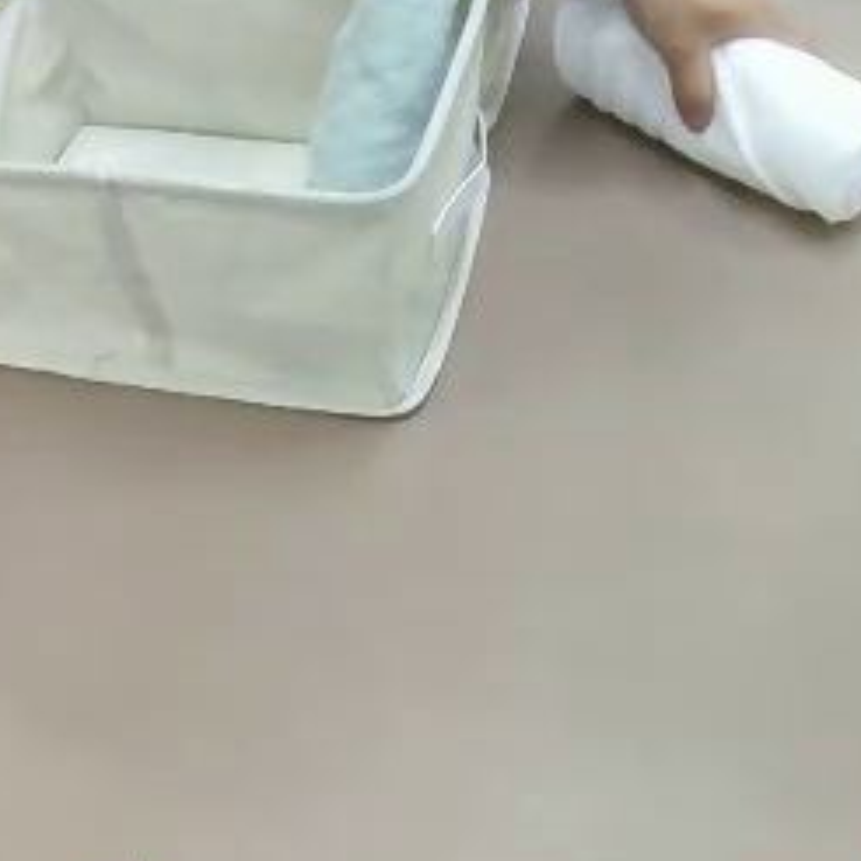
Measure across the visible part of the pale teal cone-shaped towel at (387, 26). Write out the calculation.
Physical size: about 5.1 cm
Opposite edges: (351, 16), (449, 43)
Size in the image = sqrt((449 - 351)^2 + (43 - 16)^2) = 102 px
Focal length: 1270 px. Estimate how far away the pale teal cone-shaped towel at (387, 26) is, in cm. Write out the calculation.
Distance from the camera = focal length * physical size / size in the image = 1270 * 5.1 / 102 = 63.5 cm
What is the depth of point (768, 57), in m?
0.69
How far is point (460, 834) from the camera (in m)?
0.51
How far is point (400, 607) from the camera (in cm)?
57.3
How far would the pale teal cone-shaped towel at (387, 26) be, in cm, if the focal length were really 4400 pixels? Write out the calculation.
Distance from the camera = focal length * physical size / size in the image = 4400 * 5.1 / 102 = 220.0 cm
